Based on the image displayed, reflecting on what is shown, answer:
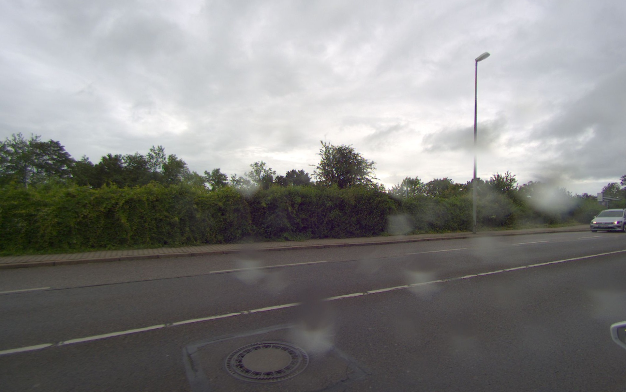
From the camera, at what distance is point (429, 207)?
19.0 meters

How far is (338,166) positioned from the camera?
20138 millimetres

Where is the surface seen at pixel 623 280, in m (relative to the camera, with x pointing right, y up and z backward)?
(6.10, -1.56, -6.36)

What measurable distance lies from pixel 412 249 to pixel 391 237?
3995mm

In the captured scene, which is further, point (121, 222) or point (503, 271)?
point (121, 222)

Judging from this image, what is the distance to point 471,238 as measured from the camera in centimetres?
1502

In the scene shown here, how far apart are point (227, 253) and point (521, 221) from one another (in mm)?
23304

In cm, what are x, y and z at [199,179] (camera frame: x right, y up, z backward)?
(-2641, 416, -7325)

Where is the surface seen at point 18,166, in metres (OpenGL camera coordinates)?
(-52.46, 5.47, -56.64)

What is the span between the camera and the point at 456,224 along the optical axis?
66.3 ft

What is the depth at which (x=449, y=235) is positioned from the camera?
53.7 feet

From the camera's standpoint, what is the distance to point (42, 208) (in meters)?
9.92

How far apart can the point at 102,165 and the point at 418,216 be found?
67.2 metres

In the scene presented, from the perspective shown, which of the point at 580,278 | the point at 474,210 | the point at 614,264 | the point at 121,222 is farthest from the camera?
the point at 474,210

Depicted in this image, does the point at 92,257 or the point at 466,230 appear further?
the point at 466,230

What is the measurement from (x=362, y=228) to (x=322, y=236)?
2.22 m

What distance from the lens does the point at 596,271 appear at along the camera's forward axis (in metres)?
7.14

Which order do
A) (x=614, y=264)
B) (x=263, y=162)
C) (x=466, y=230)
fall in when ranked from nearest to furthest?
(x=614, y=264) < (x=466, y=230) < (x=263, y=162)

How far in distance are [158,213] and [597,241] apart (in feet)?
57.0

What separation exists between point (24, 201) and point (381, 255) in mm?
10891

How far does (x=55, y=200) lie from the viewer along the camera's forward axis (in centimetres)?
1016

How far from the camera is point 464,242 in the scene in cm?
1325
